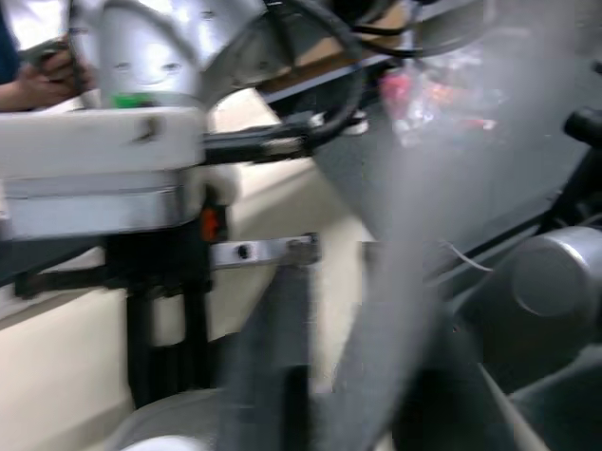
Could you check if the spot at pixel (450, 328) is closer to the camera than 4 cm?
Nope.

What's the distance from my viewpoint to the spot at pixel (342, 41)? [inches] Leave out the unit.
5.3

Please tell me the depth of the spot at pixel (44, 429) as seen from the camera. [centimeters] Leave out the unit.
19.2

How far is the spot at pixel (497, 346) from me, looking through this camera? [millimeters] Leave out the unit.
335

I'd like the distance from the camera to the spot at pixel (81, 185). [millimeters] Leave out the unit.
89

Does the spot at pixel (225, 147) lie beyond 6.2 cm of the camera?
Yep.

